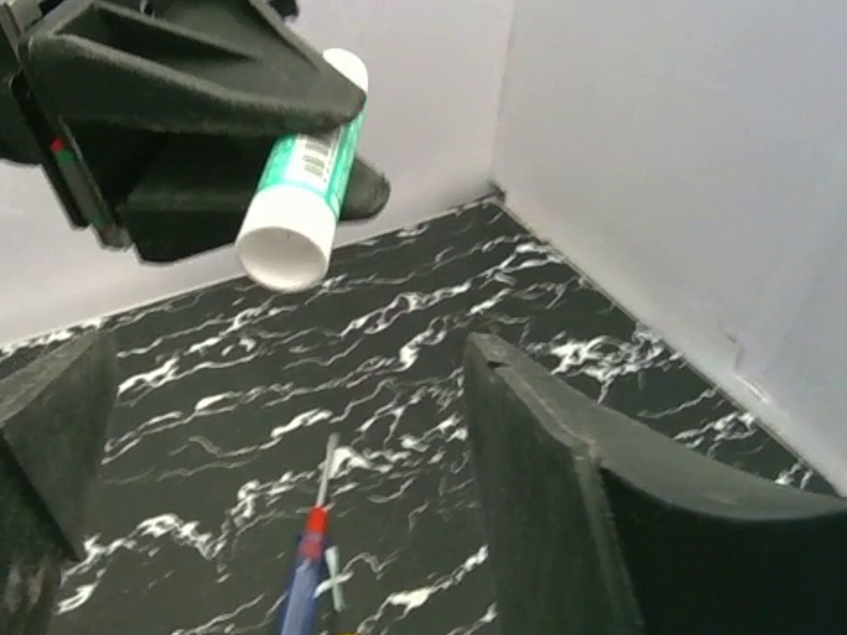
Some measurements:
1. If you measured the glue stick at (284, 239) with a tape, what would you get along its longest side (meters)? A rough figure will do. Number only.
0.04
